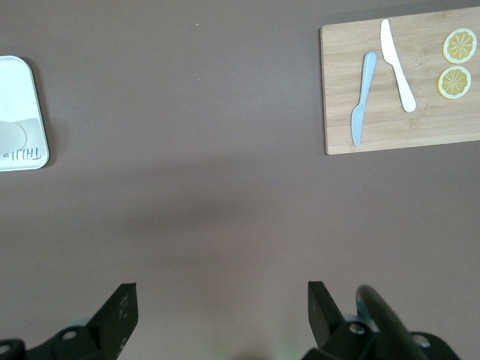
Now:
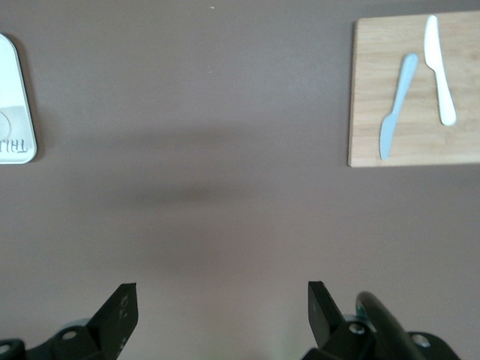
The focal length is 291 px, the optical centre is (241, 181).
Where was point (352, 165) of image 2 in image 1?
[329, 153]
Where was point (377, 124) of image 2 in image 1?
[348, 115]
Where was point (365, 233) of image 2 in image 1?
[347, 215]
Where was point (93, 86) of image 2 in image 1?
[97, 97]
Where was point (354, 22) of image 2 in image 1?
[319, 29]
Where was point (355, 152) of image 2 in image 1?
[330, 141]
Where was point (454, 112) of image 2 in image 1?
[413, 100]
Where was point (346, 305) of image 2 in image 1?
[336, 286]
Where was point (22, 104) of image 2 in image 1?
[36, 116]
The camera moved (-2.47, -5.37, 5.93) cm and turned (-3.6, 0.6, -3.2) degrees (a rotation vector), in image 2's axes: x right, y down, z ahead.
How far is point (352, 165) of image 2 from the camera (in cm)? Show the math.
Same point in image 1: (329, 153)
Lens distortion: small
With the camera's turn undone = (329, 153) rotated by (3.6, -0.6, 3.2) degrees = (328, 139)
Disparity in y = 139 - 165 = -26 px
Pixels from centre = 139 - 181 = -42 px
Depth = (focal length * move down - pixels from centre * move ahead) / disparity = (291 * (-5.37) - (-42) * 5.93) / (-26) = (-1562.67 - (-249.06)) / (-26) = -1313.61 / (-26) = 50.5 cm
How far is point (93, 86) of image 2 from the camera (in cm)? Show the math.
Same point in image 1: (97, 97)
Lens distortion: small
With the camera's turn undone = (97, 97) rotated by (3.6, -0.6, 3.2) degrees = (96, 68)
Disparity in y = 68 - 86 = -18 px
Pixels from centre = 68 - 181 = -113 px
Depth = (focal length * move down - pixels from centre * move ahead) / disparity = (291 * (-5.37) - (-113) * 5.93) / (-18) = (-1562.67 - (-670.09)) / (-18) = -892.58 / (-18) = 49.6 cm
